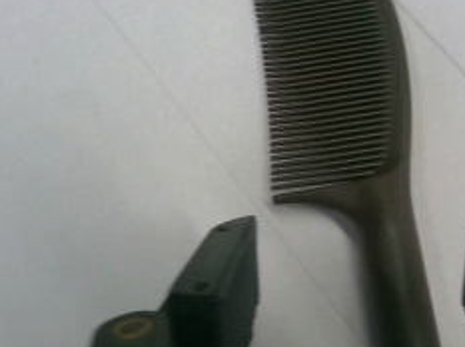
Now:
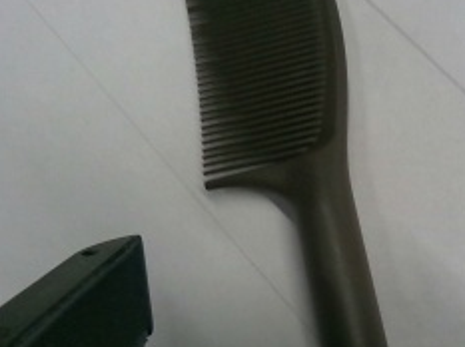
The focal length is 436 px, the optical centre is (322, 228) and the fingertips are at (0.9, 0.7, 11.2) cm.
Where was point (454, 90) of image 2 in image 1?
out of view
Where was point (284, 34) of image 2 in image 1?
[354, 62]
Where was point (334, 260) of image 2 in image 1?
[399, 281]
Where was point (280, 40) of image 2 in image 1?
[351, 67]
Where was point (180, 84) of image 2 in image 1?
[248, 99]
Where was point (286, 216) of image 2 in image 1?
[347, 235]
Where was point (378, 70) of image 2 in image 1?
[438, 103]
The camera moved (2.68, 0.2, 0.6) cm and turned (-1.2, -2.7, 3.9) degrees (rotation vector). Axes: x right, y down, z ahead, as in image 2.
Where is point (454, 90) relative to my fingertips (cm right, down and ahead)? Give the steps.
Match in image 1: out of view, so can't triangulate
Depth by eye ~ 14.7 cm
Right of the camera = (x - centre x) * depth / focal length = (454 - 322) * 14.7 / 436 = 4.5 cm
Down from the camera = (y - centre y) * depth / focal length = (90 - 228) * 14.7 / 436 = -4.7 cm
From the fingertips = (right, down, depth) - fingertips = (4.5, -4.7, 14.7) - (0.9, 0.7, 11.2) = (3.6, -5.4, 3.5) cm
Between the fingers? no
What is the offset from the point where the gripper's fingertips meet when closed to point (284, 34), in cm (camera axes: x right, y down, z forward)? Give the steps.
Match in image 1: (354, 62)
Lens distortion: small
Corrected for the turn = (354, 62) rotated by (1.2, 2.7, -3.9) degrees = (363, 48)
Parallax in x = 363 - 284 = 79 px
Pixels from centre = 363 - 322 = 41 px
Depth = (focal length * move right - pixels from centre * move ahead) / parallax = (436 * 2.68 - 41 * 0.6) / 79 = (1168.48 - 24.6) / 79 = 1143.88 / 79 = 14.5 cm
Right of the camera = (x - centre x) * depth / focal length = (284 - 322) * 14.5 / 436 = -1.3 cm
Down from the camera = (y - centre y) * depth / focal length = (34 - 228) * 14.5 / 436 = -6.5 cm
From the fingertips = (right, down, depth) - fingertips = (-1.3, -6.5, 14.5) - (0.9, 0.7, 11.2) = (-2.2, -7.2, 3.3) cm
Between the fingers? no
